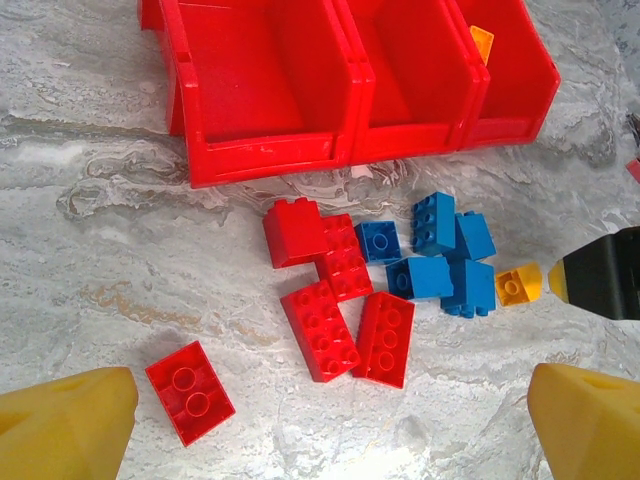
Compared with the jaws, the red lego at (383,340) is further to the right in the image.
Horizontal move in the image needed to bring the red plastic brick at (185,382) to the red lego at (383,340): right.
